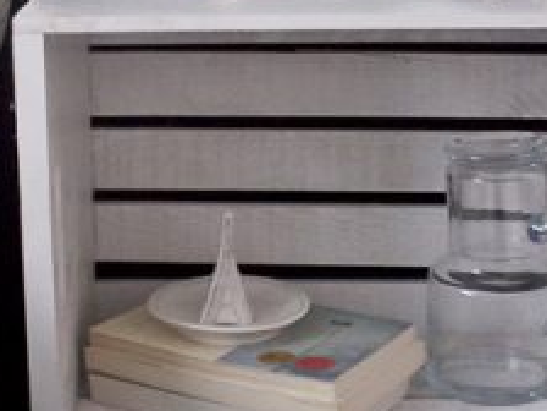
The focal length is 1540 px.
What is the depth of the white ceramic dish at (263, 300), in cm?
146.7
